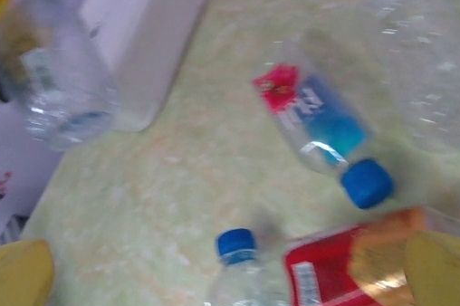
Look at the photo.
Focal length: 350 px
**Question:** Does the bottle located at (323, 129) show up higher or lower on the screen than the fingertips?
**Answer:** higher

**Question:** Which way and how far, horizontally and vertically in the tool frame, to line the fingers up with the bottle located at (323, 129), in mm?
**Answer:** right: 74 mm, down: 48 mm

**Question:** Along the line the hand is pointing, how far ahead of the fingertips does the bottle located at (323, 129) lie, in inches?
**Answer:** around 6.4 in

